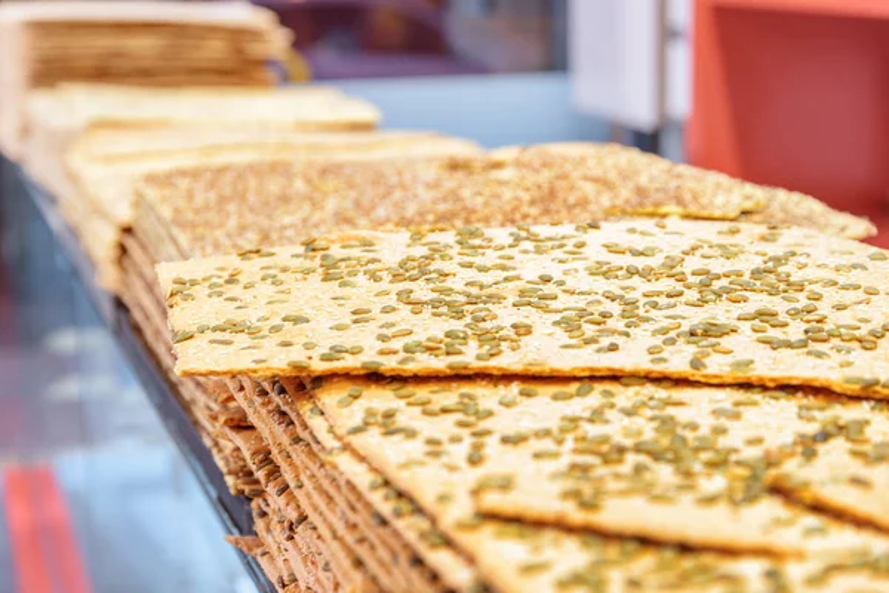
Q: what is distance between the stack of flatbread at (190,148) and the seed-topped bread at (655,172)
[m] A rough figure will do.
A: 0.48 metres.
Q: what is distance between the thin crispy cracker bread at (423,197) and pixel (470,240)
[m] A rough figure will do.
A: 0.17 metres.
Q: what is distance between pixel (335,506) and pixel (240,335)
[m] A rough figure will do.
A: 0.12 metres.
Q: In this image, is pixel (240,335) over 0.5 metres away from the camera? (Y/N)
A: Y.
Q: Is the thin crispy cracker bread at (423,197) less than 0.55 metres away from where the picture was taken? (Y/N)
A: N.
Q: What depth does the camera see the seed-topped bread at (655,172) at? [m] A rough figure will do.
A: 1.27 metres.
